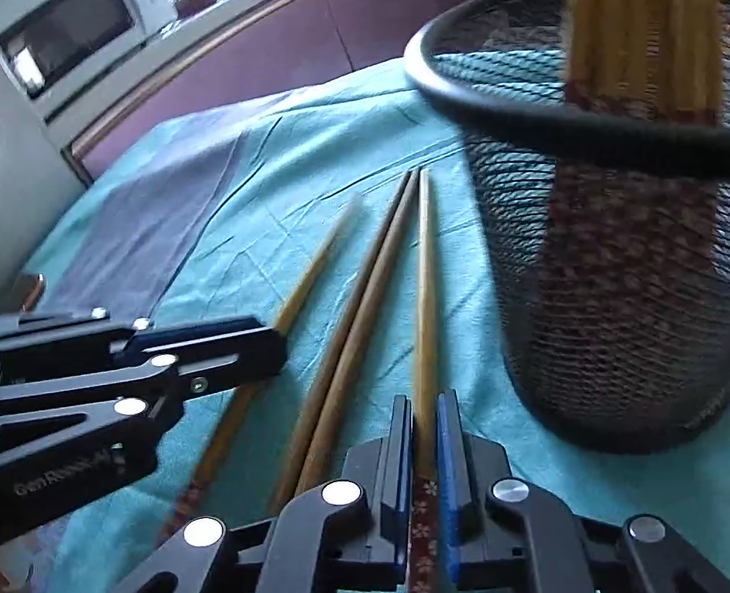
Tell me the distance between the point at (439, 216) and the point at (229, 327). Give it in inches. Close to 4 inches.
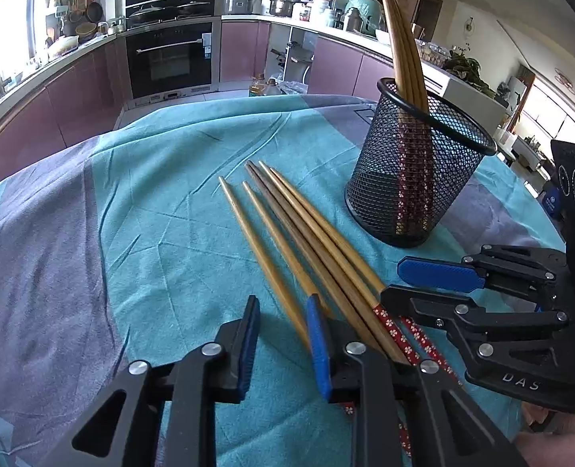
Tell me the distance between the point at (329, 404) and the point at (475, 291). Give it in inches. Close to 6 inches.
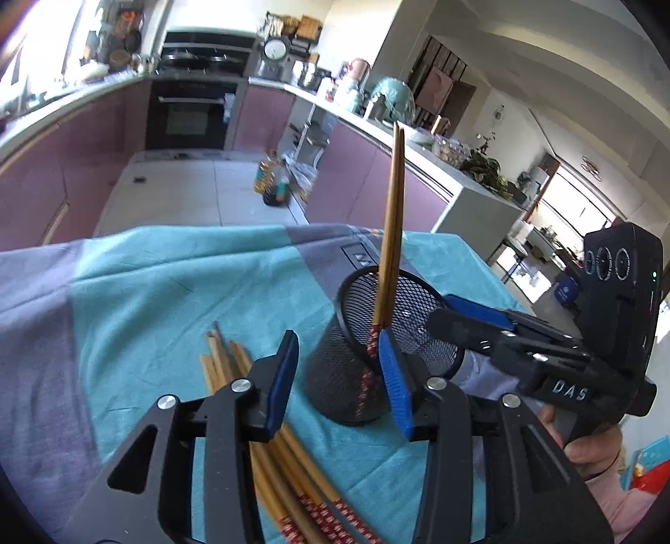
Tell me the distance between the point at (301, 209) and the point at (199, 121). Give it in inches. Close to 49 inches.
